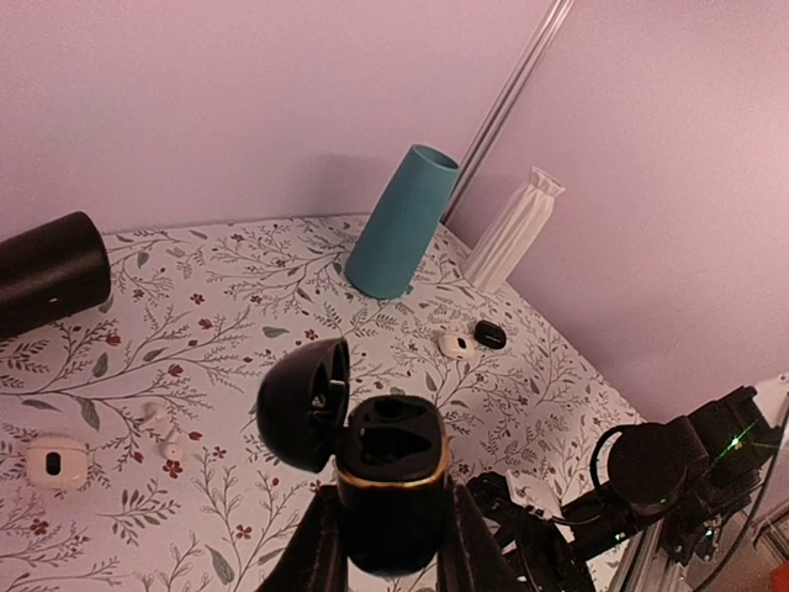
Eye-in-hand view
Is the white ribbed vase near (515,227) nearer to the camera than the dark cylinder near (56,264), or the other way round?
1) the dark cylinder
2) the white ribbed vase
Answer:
1
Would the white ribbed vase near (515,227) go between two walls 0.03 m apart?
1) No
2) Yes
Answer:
1
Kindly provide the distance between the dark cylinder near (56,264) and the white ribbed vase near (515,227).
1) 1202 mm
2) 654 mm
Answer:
2
